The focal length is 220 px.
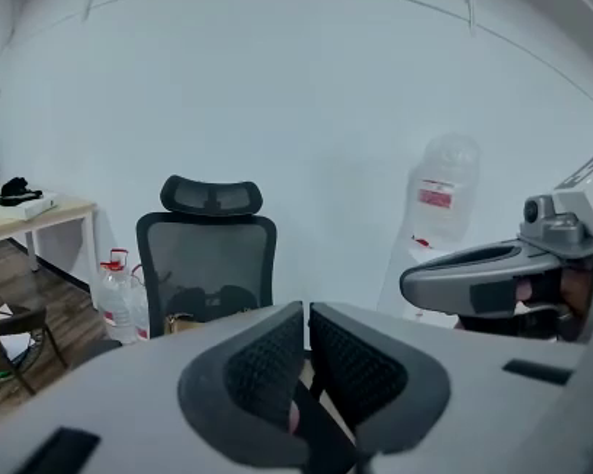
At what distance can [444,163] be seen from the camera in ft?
2.485

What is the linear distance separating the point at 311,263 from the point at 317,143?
1.963 ft

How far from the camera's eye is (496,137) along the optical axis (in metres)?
0.860

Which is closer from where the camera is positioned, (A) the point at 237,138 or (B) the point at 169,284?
(B) the point at 169,284

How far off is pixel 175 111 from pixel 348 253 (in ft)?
3.793

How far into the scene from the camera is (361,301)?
119.1 cm

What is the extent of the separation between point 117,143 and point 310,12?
1281 mm

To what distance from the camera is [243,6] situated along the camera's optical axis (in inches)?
29.01

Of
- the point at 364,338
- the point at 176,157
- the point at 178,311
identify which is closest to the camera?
the point at 364,338

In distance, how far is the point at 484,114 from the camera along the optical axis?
82.8cm

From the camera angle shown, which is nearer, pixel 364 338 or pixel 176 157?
pixel 364 338

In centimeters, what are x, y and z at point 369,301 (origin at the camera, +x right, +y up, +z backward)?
(40.3, -36.8, -118.9)

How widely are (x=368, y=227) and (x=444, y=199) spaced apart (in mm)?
382

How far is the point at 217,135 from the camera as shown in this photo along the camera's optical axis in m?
0.953

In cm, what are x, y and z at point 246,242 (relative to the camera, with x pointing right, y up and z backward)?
(-20.0, -2.3, -87.2)

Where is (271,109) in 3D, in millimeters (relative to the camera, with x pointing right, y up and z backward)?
(-123, 589, -906)

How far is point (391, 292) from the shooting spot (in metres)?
1.061

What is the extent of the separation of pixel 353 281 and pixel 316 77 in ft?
3.421

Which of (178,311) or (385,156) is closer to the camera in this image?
(178,311)

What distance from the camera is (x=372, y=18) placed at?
72.5 cm

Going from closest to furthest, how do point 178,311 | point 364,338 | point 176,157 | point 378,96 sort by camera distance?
point 364,338 → point 178,311 → point 378,96 → point 176,157

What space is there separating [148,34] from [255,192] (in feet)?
3.906

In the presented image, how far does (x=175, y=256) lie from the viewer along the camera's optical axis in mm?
732
